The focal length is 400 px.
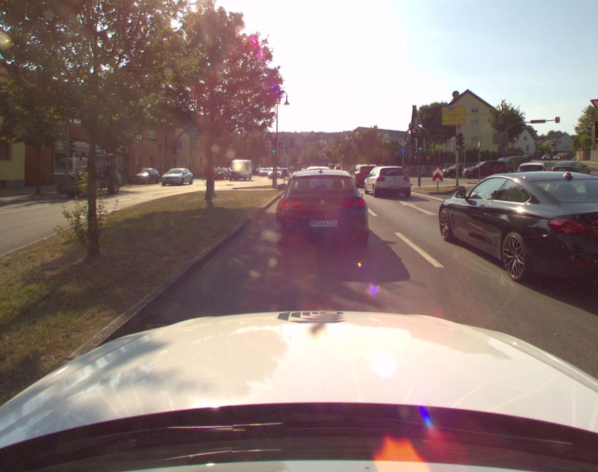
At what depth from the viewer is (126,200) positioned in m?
18.9

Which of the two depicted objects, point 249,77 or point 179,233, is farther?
point 249,77

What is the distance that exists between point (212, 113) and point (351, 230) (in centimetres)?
932

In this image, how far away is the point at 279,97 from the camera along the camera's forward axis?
49.0 feet

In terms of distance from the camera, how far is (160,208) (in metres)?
13.7

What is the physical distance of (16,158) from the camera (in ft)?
86.1

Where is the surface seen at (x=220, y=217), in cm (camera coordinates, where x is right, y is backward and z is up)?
(-212, -1101, 53)

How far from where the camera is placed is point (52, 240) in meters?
8.00

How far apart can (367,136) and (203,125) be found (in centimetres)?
4662

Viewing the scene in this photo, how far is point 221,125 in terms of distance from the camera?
1485 centimetres

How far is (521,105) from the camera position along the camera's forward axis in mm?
51777

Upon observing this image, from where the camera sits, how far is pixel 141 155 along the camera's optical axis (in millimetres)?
44721

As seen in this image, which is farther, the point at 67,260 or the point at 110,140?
the point at 110,140

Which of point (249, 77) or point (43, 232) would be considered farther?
point (249, 77)

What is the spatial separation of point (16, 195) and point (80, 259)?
65.9 ft

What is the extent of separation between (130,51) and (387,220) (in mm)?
7912

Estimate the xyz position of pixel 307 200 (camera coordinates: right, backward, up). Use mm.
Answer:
(157, -7053, 638)

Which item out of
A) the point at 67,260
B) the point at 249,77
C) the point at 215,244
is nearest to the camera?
the point at 67,260

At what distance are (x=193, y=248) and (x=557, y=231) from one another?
5.27 metres

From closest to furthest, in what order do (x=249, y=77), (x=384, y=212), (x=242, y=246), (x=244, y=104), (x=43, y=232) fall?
(x=242, y=246), (x=43, y=232), (x=384, y=212), (x=249, y=77), (x=244, y=104)

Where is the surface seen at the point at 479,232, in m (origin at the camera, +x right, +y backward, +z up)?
(3.53, -7.94, 0.08)

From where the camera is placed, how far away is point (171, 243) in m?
7.29

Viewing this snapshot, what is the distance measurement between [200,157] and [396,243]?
60.6 meters
